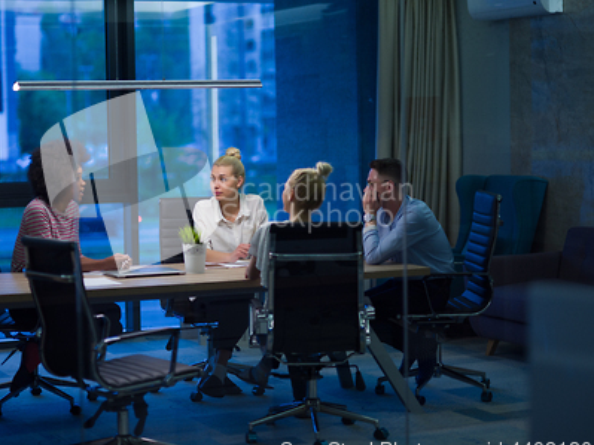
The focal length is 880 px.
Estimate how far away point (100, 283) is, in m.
4.332
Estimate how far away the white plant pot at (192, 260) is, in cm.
467.6
